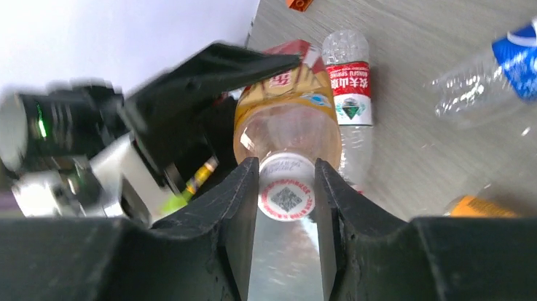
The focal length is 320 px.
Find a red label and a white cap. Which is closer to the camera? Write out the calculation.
Red label: pixel (349, 75), depth ~ 39.9 cm
White cap: pixel (287, 203), depth ~ 13.7 cm
Comparison: 13.7 < 39.9
Closer: white cap
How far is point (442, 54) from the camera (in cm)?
34.6
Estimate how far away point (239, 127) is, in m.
0.188
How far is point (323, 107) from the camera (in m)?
0.184
